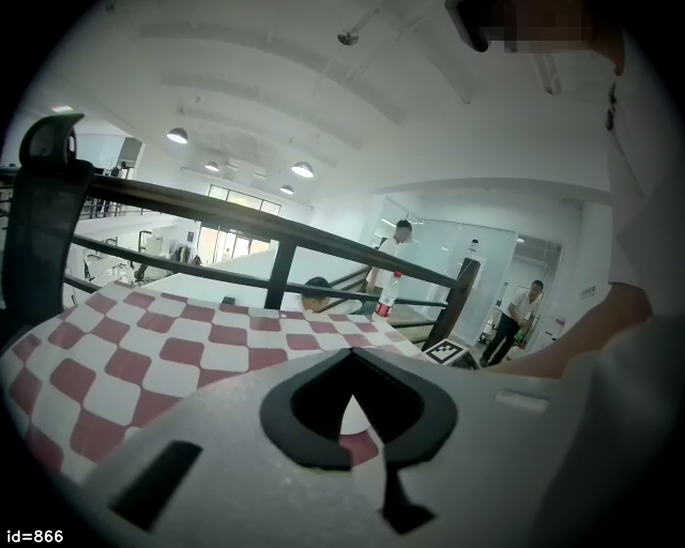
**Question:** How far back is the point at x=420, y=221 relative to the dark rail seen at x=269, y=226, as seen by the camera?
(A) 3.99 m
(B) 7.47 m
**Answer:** (A) 3.99 m

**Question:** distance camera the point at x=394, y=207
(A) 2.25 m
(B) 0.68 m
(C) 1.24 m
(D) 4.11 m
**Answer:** (D) 4.11 m

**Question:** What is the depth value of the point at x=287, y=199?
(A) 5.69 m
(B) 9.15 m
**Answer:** (A) 5.69 m

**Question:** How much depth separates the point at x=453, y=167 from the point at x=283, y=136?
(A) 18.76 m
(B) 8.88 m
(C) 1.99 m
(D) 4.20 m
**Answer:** (C) 1.99 m

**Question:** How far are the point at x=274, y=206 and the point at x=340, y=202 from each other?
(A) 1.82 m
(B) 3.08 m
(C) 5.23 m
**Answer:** (B) 3.08 m

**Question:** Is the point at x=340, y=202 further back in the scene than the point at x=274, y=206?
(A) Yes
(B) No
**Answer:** (B) No

